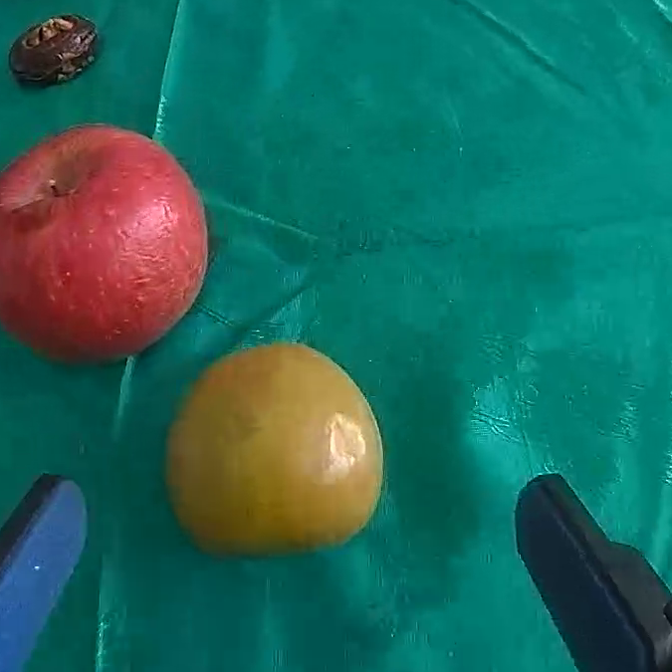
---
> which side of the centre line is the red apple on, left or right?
left
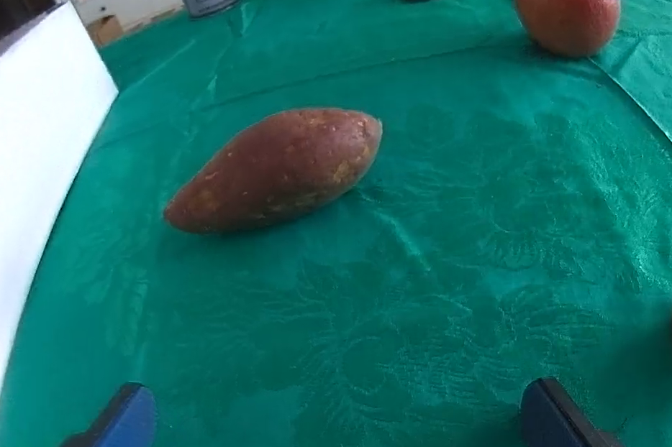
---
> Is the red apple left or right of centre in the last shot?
right
